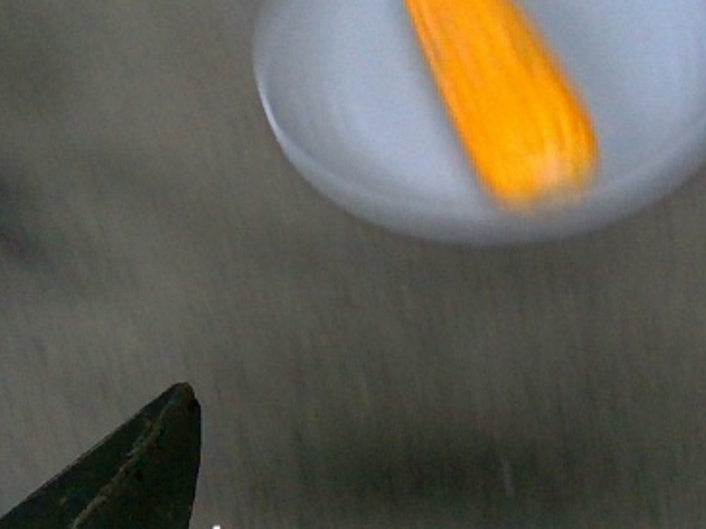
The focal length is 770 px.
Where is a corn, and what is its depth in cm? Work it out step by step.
Position in the image: (517, 114)
Edge pixels: (440, 89), (540, 39)
Apparent span = √((540 − 440)² + (89 − 39)²) = 112 px
True span ≈ 4.8 cm
Distance from the camera = focal length × true span / apparent span = 770 × 4.8 / 112 = 33.0 cm
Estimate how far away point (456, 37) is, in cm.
33.8
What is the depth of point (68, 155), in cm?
38.5
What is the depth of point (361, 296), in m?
0.316
